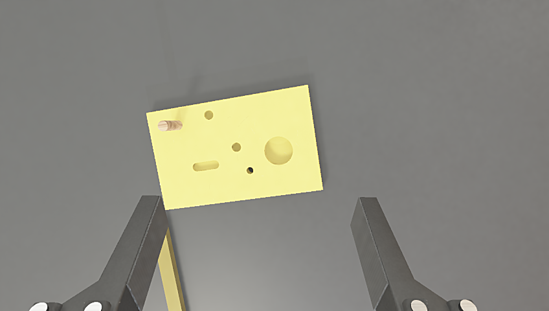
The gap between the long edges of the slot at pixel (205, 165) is 0.7 centimetres.
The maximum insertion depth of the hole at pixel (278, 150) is 0.6 centimetres.
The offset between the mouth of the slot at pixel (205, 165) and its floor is 0.4 centimetres.
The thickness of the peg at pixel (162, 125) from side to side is 0.7 centimetres.
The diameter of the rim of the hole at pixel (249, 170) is 0.6 centimetres.
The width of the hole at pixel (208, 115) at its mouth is 0.7 centimetres.
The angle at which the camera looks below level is 80°.
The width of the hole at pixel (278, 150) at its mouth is 2.2 centimetres.
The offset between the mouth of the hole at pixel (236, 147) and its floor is 0.5 centimetres.
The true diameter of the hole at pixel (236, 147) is 0.7 centimetres.
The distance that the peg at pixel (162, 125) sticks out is 2.5 centimetres.
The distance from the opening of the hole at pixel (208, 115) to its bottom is 0.5 centimetres.
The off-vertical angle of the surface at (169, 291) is 90°.
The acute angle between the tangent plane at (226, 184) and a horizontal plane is 0°.
